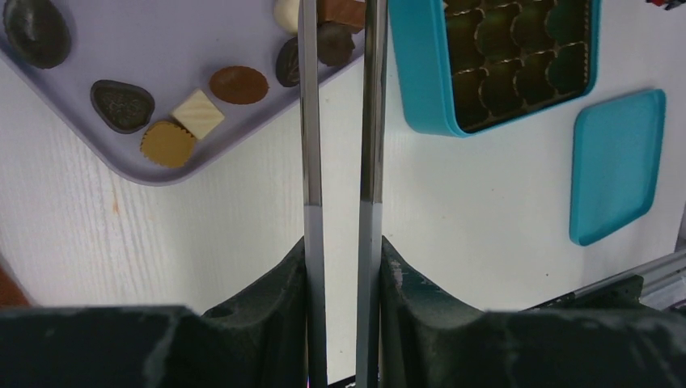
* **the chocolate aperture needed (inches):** 0.9
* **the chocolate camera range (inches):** 8.7
